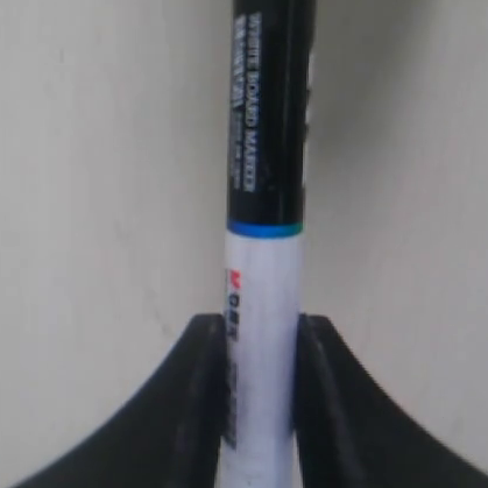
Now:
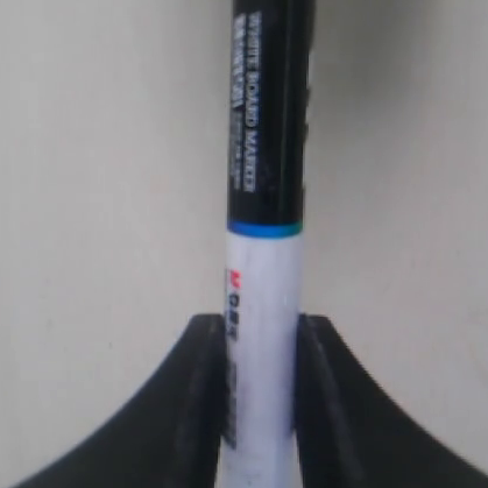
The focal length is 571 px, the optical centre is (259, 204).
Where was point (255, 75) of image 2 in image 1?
moved
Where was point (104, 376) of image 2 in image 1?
[47, 133]
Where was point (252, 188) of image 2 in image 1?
moved
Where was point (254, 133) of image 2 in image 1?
moved
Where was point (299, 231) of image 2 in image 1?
moved
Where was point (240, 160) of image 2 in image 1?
moved
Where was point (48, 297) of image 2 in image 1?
out of view
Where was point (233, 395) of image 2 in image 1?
moved
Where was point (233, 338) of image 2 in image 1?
moved
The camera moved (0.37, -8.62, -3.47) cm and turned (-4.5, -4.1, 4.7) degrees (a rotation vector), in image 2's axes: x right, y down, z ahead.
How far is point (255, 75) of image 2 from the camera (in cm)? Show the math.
Same point in image 1: it moved, so can't triangulate
Estimated depth ≈ 9.2 cm
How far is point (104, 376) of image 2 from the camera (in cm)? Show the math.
Same point in image 1: (47, 133)
Lens distortion: small
Without the rotation = (47, 133) rotated by (4.5, 4.1, -4.7) degrees = (83, 105)
Shift in y = 105 - 376 = -271 px
Pixels from centre = 105 - 204 = -99 px
Depth = (focal length × move down - pixels from centre × move ahead) / shift = (571 × (-8.62) - (-99) × (-3.47)) / (-271) = (-4922.02 - 343.53) / (-271) = -5265.55 / (-271) = 19.4 cm
